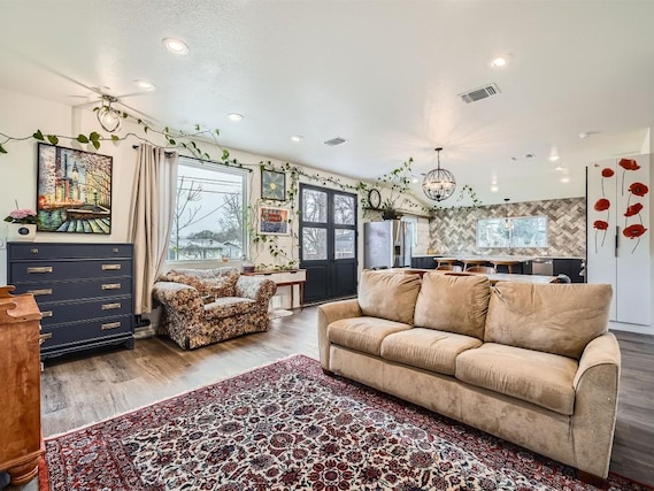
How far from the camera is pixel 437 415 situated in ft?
6.85

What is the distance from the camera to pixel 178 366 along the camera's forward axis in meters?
3.02

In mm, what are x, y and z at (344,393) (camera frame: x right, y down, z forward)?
(134, 1126, 2407)

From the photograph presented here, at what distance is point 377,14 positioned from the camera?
205cm

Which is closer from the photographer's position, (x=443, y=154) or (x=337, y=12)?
(x=337, y=12)

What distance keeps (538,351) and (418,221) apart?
718cm

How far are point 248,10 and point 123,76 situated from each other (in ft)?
4.96

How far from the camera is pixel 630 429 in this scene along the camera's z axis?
1927 millimetres

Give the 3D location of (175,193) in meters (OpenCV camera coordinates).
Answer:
(-1.96, -0.67, 4.16)

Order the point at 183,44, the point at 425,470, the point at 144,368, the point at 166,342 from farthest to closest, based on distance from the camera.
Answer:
1. the point at 166,342
2. the point at 144,368
3. the point at 183,44
4. the point at 425,470

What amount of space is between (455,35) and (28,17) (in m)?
2.89

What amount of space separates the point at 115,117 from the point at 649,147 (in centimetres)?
643

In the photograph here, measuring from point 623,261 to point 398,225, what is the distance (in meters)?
3.80

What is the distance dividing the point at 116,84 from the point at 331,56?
2.02 meters

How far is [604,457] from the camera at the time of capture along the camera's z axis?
1.44m

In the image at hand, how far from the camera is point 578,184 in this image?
666 cm

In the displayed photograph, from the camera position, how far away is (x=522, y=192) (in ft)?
24.3

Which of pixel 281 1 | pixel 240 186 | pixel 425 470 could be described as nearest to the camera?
pixel 425 470

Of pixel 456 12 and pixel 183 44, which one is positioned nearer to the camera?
pixel 456 12

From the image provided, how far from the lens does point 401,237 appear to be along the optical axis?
7.13 m

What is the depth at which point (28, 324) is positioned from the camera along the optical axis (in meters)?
1.57

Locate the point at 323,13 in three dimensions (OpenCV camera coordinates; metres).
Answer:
(-0.02, -1.50, 2.05)

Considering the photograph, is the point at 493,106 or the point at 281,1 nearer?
the point at 281,1
